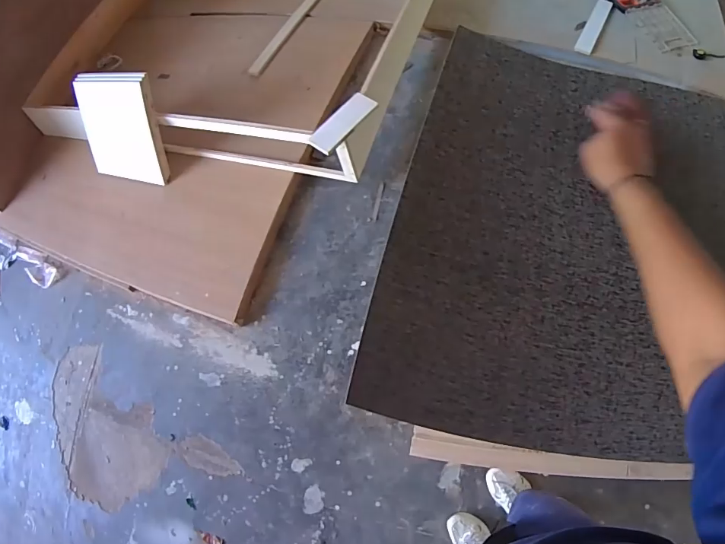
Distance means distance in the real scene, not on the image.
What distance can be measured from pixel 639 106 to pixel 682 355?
0.379 meters

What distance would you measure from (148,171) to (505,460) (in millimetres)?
1832

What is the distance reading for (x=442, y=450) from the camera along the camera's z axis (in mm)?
425

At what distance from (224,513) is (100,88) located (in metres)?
1.607

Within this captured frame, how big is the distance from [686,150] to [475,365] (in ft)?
1.327

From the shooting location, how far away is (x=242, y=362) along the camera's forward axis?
62.26 inches

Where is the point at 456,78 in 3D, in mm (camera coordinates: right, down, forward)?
(107, -237, 533)

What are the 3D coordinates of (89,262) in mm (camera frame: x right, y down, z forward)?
(-1278, -19, 1904)

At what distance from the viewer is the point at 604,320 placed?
1.394 feet

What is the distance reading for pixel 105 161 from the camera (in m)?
1.862

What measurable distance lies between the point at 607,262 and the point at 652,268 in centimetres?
9.1

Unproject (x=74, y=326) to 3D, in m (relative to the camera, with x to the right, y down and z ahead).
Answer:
(-1.297, 0.252, 1.790)

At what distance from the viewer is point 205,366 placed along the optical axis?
159.3 centimetres

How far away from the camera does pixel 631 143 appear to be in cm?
45.8

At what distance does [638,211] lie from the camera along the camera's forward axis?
39.3 centimetres

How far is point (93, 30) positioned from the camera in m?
2.265

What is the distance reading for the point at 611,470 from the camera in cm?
37.6

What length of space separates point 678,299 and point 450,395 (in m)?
0.211
